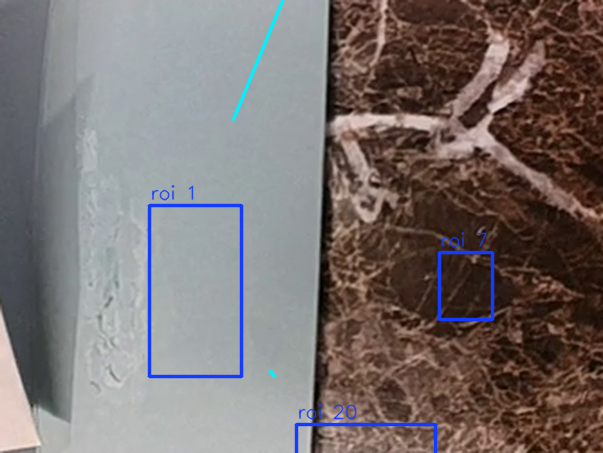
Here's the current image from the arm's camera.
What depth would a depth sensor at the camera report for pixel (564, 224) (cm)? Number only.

12.6

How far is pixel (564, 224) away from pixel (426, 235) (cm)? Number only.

3.2

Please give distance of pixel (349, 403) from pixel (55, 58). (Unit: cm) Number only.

14.7

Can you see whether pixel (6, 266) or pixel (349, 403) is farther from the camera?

pixel (6, 266)

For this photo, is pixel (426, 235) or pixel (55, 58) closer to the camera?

pixel (426, 235)

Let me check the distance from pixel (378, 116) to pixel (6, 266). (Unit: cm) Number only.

14.1

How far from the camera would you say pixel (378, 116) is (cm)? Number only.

14.6

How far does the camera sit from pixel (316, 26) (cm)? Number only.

15.1

